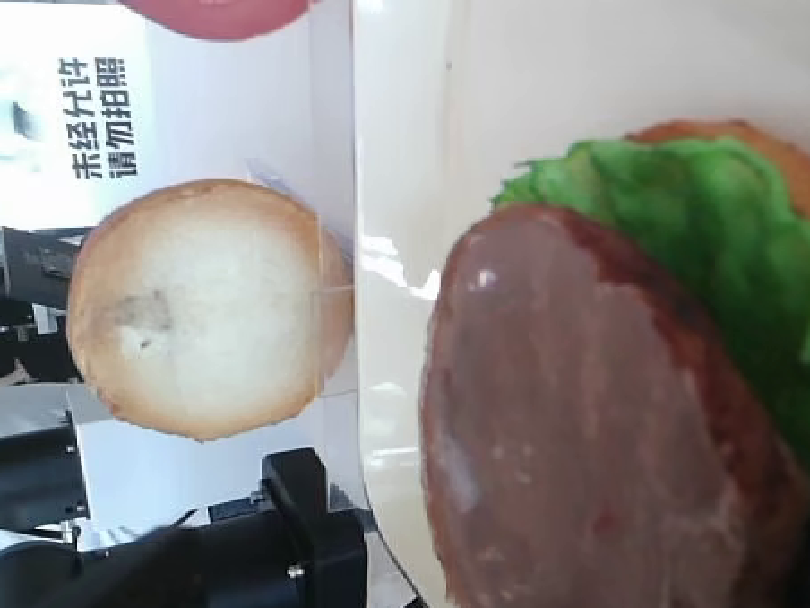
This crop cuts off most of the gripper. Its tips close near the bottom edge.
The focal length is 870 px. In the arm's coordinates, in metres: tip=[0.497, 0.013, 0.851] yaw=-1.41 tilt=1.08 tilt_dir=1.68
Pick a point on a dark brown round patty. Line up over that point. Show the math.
Dark brown round patty: pixel (619, 501)
Where the gripper would land: (568, 559)
Error right in the picture ~ 0.009 m
Error up in the picture ~ 0.014 m
Picture right, in the arm's axes = (cos(yaw), sin(yaw)) = (cos(-1.41), sin(-1.41)) = (0.160, -0.987)
Picture up, in the arm's axes = (-sin(yaw), cos(yaw)) = (0.987, 0.160)
Move = error right * picture right + error up * picture up = 0.009 * (0.160, -0.987) + 0.014 * (0.987, 0.160) = (0.015, -0.007) m
Target = tip + move = (0.497, 0.013) + (0.015, -0.007) = (0.512, 0.006) m
Length of the move = sqrt(0.015**2 + (-0.007)**2) = 0.017 m
Lined up before moving (within 0.02 m)? 0.017 < 0.02, so yes
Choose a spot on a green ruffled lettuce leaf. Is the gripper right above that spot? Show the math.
Green ruffled lettuce leaf: pixel (703, 205)
Where the gripper would land: (568, 559)
Error right in the picture ~ -0.008 m, after correcting for the viewing angle (in raw pixels, the point is right of the landing spot)
Error up in the picture ~ 0.049 m
Picture right, in the arm's axes = (cos(yaw), sin(yaw)) = (cos(-1.41), sin(-1.41)) = (0.160, -0.987)
Picture up, in the arm's axes = (-sin(yaw), cos(yaw)) = (0.987, 0.160)
Move = error right * picture right + error up * picture up = -0.008 * (0.160, -0.987) + 0.049 * (0.987, 0.160) = (0.047, 0.016) m
Target = tip + move = (0.497, 0.013) + (0.047, 0.016) = (0.544, 0.029) m
Length of the move = sqrt(0.047**2 + 0.016**2) = 0.050 m
Lined up (within 0.02 m)? 0.050 >= 0.02, so no
